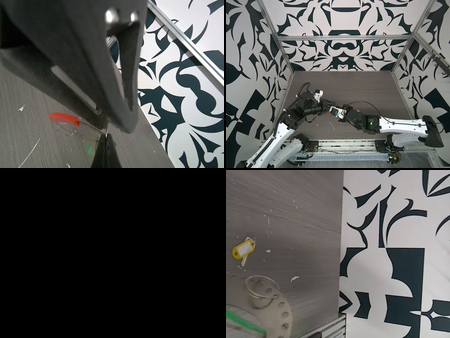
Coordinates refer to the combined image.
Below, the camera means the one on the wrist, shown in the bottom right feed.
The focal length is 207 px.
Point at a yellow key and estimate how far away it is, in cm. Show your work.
Pixel: (243, 249)
Opposite edges: (237, 259), (250, 237)
Span in pixels = √((250 − 237)² + (259 − 237)²) = 26 px
Actual span ≈ 4.6 cm
Distance = focal length × actual span / span in pixels = 207 × 4.6 / 26 = 36.6 cm
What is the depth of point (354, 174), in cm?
82.0
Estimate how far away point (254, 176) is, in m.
0.398
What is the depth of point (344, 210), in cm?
84.2
